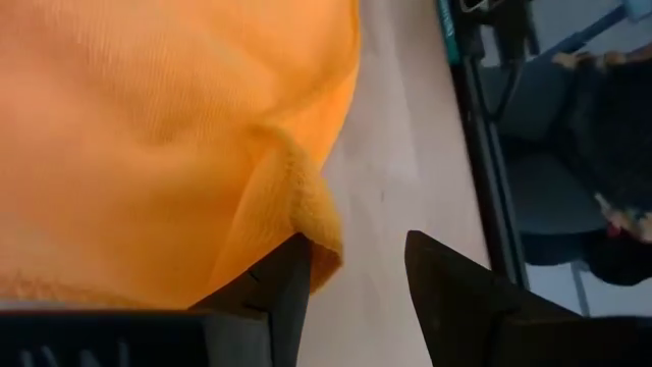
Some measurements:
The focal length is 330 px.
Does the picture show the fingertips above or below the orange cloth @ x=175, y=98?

In the picture, the fingertips are below the orange cloth @ x=175, y=98.

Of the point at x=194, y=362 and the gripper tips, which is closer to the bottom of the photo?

The point at x=194, y=362 is closer to the bottom edge than the gripper tips.

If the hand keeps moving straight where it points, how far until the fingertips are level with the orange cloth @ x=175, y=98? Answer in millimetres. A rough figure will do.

Around 34 mm to go.

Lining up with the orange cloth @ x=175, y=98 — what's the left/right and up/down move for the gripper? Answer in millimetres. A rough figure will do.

70 mm left and 44 mm up to line up with the orange cloth @ x=175, y=98.

